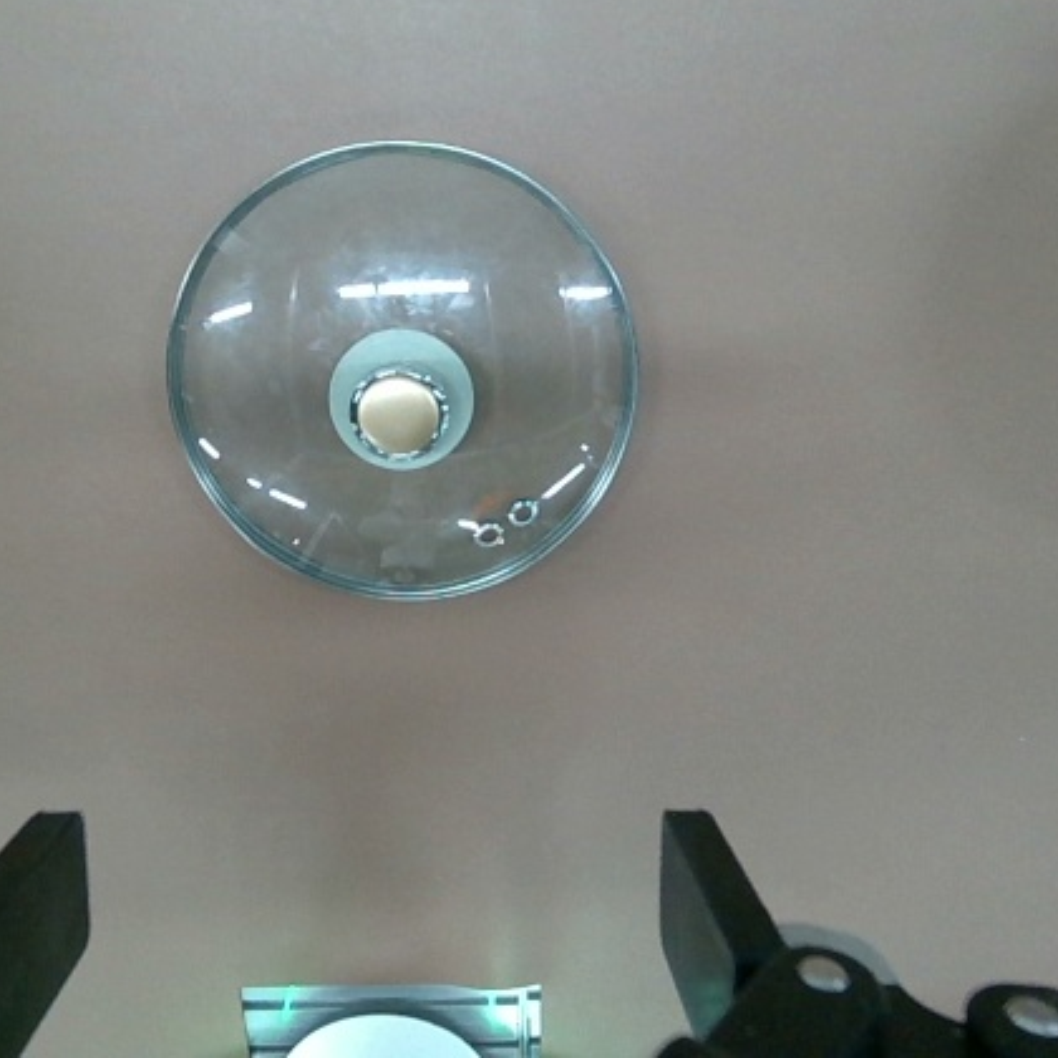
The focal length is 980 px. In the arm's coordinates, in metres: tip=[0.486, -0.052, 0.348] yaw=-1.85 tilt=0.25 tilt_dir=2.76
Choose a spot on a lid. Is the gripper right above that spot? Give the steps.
Lid: at (401, 371)
Spot straight below the gripper: (433, 359)
Gap right in the picture ≈ -0.016 m
Gap up in the picture ≈ -0.003 m
Picture right, in the arm's axes = (cos(yaw), sin(yaw)) = (cos(-1.85), sin(-1.85)) = (-0.276, -0.961)
Picture up, in the arm's axes = (-sin(yaw), cos(yaw)) = (0.961, -0.276)
Move = gap right × picture right + gap up × picture up = -0.016 × (-0.276, -0.961) + (-0.003) × (0.961, -0.276) = (0.002, 0.016) m
Goal = tip + move = (0.486, -0.052) + (0.002, 0.016) = (0.488, -0.036) m
Length of the move = √(0.002² + 0.016²) = 0.016 m
Lined up (within 0.02 m)? 0.016 < 0.02, so yes
